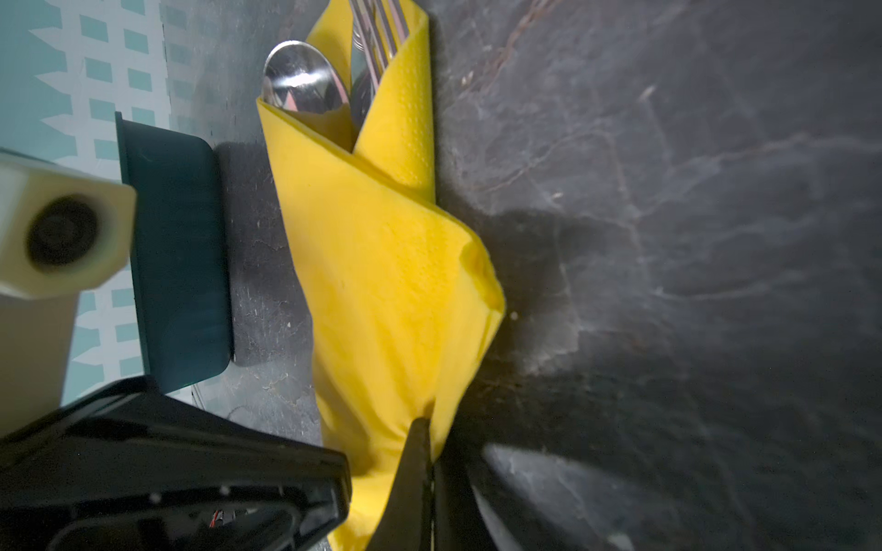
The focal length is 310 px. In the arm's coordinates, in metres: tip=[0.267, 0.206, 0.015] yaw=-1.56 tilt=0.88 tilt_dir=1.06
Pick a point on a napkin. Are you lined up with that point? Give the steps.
Napkin: pixel (391, 267)
Going straight down, the gripper lands at: (443, 431)
Gap right in the picture ≈ -0.010 m
Gap up in the picture ≈ 0.049 m
Picture right, in the arm's axes = (cos(yaw), sin(yaw)) = (cos(-1.56), sin(-1.56)) = (0.011, -1.000)
Picture up, in the arm's axes = (-sin(yaw), cos(yaw)) = (1.000, 0.011)
Move = gap right · picture right + gap up · picture up = -0.010 · (0.011, -1.000) + 0.049 · (1.000, 0.011) = (0.049, 0.011) m
Target = tip + move = (0.267, 0.206) + (0.049, 0.011) = (0.316, 0.217) m
Distance to move = √(0.049² + 0.011²) = 0.050 m
Lined up (within 0.02 m)? 0.050 ≥ 0.02, so no
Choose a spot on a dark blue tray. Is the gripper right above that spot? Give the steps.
Dark blue tray: pixel (176, 248)
Going straight down, the gripper lands at: (443, 431)
Gap right in the picture ≈ -0.275 m
Gap up in the picture ≈ 0.050 m
Picture right, in the arm's axes = (cos(yaw), sin(yaw)) = (cos(-1.56), sin(-1.56)) = (0.011, -1.000)
Picture up, in the arm's axes = (-sin(yaw), cos(yaw)) = (1.000, 0.011)
Move = gap right · picture right + gap up · picture up = -0.275 · (0.011, -1.000) + 0.050 · (1.000, 0.011) = (0.047, 0.276) m
Target = tip + move = (0.267, 0.206) + (0.047, 0.276) = (0.314, 0.482) m
Distance to move = √(0.047² + 0.276²) = 0.280 m
Lined up (within 0.02 m)? 0.280 ≥ 0.02, so no
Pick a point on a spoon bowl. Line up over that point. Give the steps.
Spoon bowl: pixel (303, 81)
Going straight down, the gripper lands at: (443, 431)
Gap right in the picture ≈ -0.056 m
Gap up in the picture ≈ 0.113 m
Picture right, in the arm's axes = (cos(yaw), sin(yaw)) = (cos(-1.56), sin(-1.56)) = (0.011, -1.000)
Picture up, in the arm's axes = (-sin(yaw), cos(yaw)) = (1.000, 0.011)
Move = gap right · picture right + gap up · picture up = -0.056 · (0.011, -1.000) + 0.113 · (1.000, 0.011) = (0.112, 0.057) m
Target = tip + move = (0.267, 0.206) + (0.112, 0.057) = (0.379, 0.263) m
Distance to move = √(0.112² + 0.057²) = 0.126 m
Lined up to begin with (within 0.02 m)? 0.126 ≥ 0.02, so no
